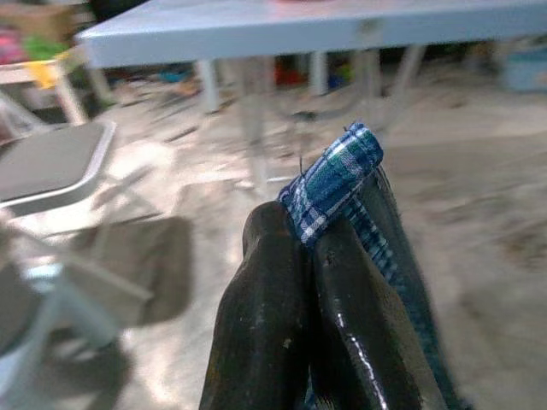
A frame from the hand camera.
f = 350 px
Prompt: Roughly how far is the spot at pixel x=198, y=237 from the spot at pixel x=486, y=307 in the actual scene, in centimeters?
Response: 89.9

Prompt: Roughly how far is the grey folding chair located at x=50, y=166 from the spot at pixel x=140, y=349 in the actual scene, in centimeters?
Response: 53.3

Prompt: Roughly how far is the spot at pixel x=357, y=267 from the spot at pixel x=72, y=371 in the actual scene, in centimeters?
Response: 105.6

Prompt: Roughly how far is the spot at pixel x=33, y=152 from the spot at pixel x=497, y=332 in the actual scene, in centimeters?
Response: 132.1

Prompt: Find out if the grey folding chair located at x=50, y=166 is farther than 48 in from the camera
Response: no

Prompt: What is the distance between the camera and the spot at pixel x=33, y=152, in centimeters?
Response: 95.1

